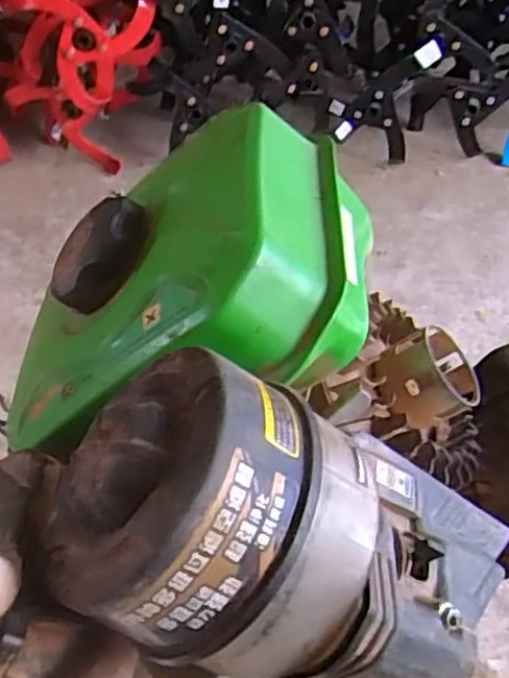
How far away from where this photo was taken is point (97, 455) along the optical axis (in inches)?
12.03

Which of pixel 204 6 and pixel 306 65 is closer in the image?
pixel 204 6

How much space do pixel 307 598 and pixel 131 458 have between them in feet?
0.308

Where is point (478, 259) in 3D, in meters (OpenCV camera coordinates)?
(0.485, -0.172, 1.546)

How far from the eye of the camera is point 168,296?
0.402 meters

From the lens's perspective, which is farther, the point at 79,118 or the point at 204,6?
the point at 79,118

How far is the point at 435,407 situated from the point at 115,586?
31.3 centimetres

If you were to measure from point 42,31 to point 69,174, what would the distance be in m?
0.361

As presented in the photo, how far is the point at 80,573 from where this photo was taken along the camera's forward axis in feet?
0.945

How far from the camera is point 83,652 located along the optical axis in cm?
36.0

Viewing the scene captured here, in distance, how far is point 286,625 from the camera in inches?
11.54

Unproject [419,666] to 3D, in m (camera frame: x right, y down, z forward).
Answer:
(0.079, 0.157, 0.335)

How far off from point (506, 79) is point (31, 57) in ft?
3.485

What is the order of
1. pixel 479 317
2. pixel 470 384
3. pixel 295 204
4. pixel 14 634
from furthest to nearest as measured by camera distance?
pixel 479 317, pixel 470 384, pixel 295 204, pixel 14 634

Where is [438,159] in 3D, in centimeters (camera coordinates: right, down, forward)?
(45.5, -44.4, 176.9)

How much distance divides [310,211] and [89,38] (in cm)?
121.2

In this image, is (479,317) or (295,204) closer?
(295,204)

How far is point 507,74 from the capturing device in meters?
1.657

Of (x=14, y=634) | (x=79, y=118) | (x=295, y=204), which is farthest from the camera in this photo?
(x=79, y=118)

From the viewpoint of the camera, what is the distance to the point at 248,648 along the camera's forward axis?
29.4cm

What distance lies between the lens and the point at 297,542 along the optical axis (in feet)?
0.955

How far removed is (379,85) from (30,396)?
1311mm

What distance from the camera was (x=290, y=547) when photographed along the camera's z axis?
0.289m
